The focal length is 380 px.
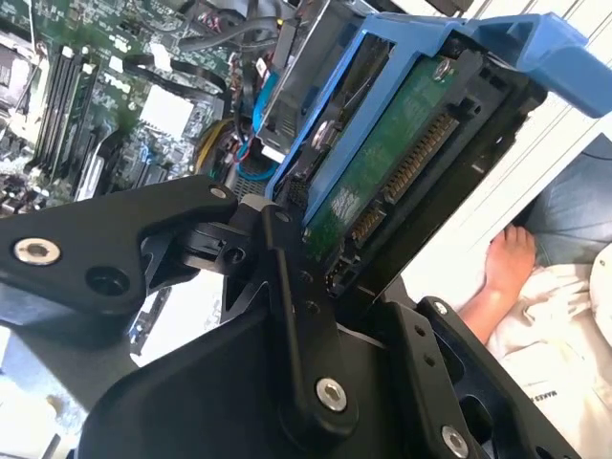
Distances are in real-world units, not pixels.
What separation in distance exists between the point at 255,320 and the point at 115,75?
393 mm

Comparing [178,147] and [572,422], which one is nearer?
[178,147]

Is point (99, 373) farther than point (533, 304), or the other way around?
point (533, 304)

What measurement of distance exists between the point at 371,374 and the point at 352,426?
0.02 metres

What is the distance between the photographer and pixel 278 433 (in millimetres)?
61

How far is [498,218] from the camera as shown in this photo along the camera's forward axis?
51.2 cm

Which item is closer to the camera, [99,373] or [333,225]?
[99,373]

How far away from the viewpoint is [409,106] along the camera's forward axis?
100 millimetres

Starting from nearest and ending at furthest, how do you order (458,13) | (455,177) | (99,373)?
(99,373), (455,177), (458,13)

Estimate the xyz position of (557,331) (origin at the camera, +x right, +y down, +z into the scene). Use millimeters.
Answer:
(437, 178, 650)

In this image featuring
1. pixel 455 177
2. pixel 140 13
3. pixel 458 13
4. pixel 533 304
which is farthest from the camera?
pixel 533 304

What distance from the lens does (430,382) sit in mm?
80

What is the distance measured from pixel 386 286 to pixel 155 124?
1.218 feet

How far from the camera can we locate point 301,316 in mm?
77

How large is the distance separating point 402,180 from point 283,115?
0.697 ft

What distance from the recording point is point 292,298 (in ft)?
0.27

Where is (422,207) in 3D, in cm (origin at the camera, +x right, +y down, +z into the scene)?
(2.9, -0.5, 9.4)

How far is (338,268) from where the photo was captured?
4.18 inches

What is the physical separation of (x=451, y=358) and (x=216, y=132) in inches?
11.73

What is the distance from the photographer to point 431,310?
113 millimetres

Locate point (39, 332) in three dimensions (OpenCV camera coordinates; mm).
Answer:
(-44, 17, 62)

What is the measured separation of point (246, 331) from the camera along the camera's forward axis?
77 mm
